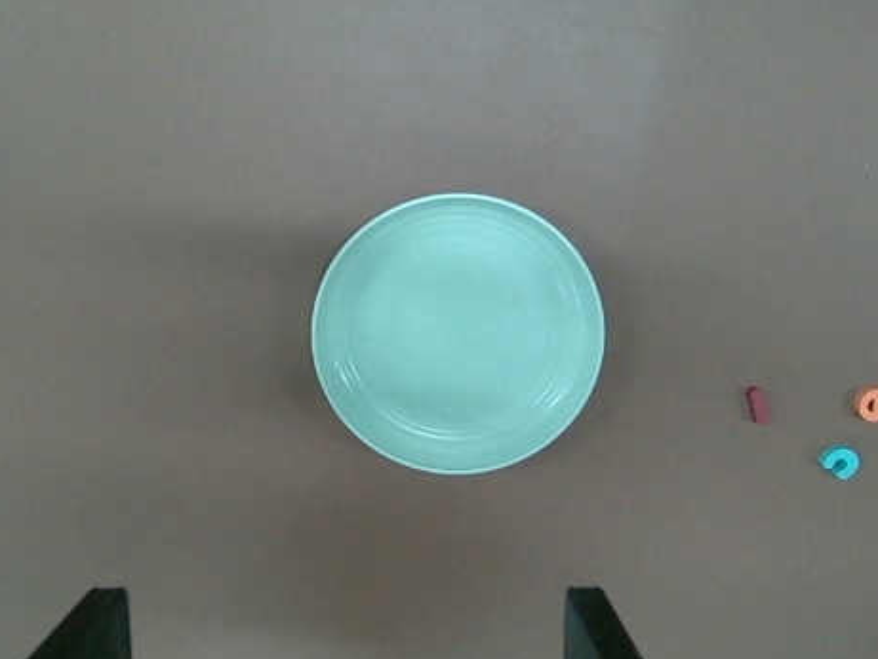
Does the green plate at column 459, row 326 appear on the left or right relative to the tool tip? Reply in plain English.
Answer: With the gripper as reference, the green plate sits to the right.
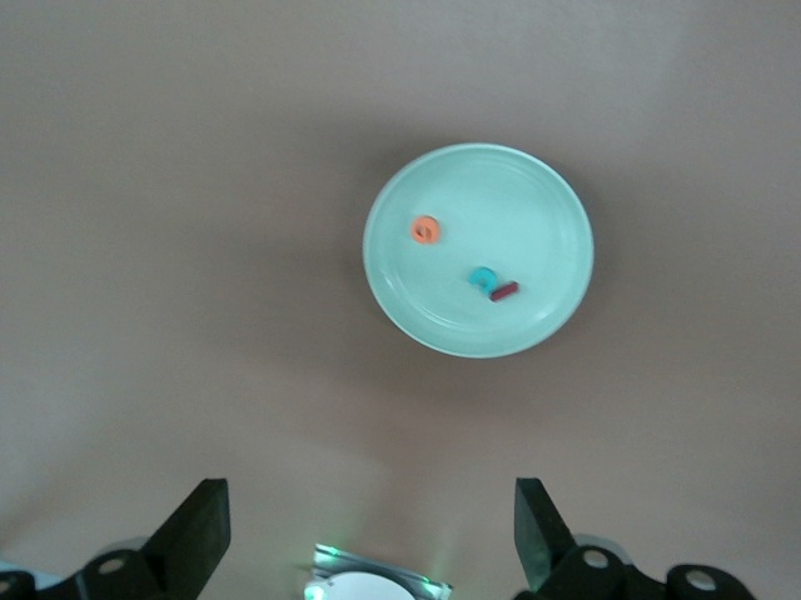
Does the green plate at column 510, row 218 appear on the left or right relative to the tool tip? Reply in plain English.
Answer: With the gripper as reference, the green plate sits to the right.
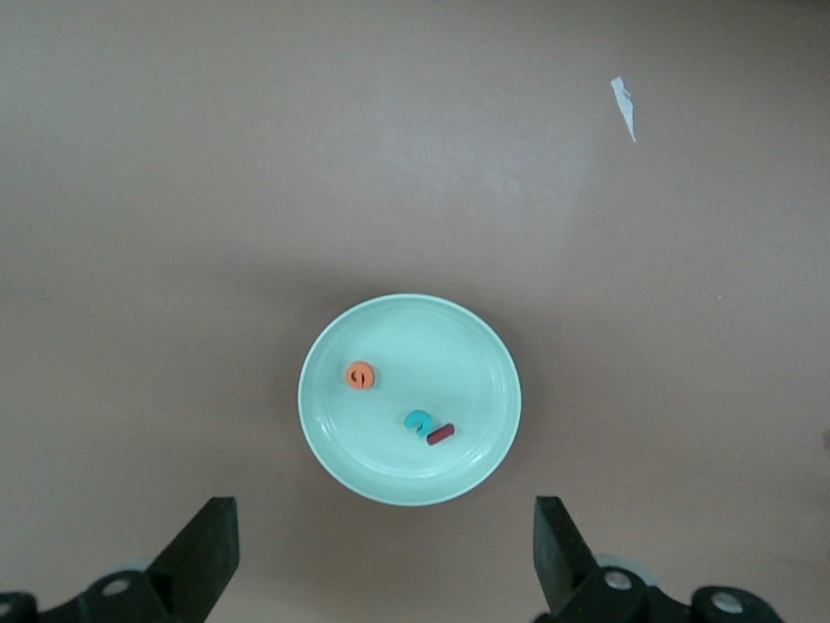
Does the green plate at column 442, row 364 appear on the left or right relative to the tool tip? Reply in plain English.
Answer: With the gripper as reference, the green plate sits to the right.
